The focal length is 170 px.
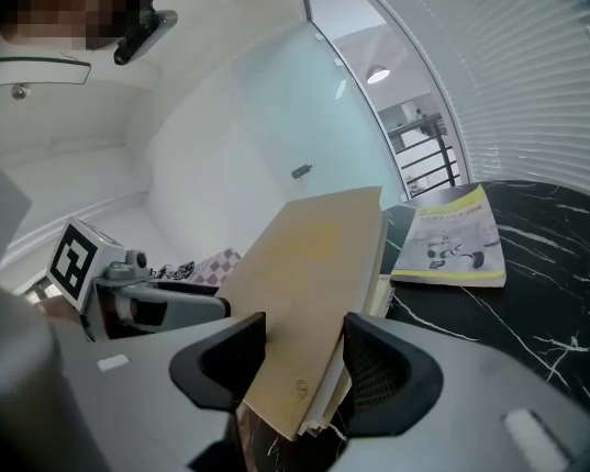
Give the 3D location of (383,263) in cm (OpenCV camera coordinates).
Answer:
(18.9, 6.0, 32.2)

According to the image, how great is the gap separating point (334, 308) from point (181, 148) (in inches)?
90.94

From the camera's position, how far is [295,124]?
51.81 inches

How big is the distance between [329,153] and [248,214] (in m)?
1.03

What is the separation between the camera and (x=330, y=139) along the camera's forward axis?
1315 millimetres

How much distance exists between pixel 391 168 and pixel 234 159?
5.003 feet

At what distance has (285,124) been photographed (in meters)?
1.33

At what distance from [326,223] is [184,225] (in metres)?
2.44

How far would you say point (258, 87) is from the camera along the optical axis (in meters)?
1.23

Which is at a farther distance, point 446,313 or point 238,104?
point 238,104

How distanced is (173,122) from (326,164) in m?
1.91

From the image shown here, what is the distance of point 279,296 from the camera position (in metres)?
0.12

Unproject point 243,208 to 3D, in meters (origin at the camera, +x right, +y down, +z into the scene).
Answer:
(-0.559, -0.301, 1.747)

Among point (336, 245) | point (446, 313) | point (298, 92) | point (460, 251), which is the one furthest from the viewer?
point (298, 92)

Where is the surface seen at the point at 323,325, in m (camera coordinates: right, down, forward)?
(0.017, 0.055, 0.094)

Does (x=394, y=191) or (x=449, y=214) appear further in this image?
(x=394, y=191)

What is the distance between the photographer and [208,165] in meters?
1.64

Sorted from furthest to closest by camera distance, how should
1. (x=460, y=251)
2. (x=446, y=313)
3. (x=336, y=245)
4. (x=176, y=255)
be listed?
1. (x=176, y=255)
2. (x=460, y=251)
3. (x=446, y=313)
4. (x=336, y=245)

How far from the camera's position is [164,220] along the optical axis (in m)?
2.10

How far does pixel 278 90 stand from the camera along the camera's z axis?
1214 mm

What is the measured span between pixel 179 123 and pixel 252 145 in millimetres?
1044

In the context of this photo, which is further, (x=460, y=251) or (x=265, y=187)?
(x=265, y=187)

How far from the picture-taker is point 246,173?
62.48 inches
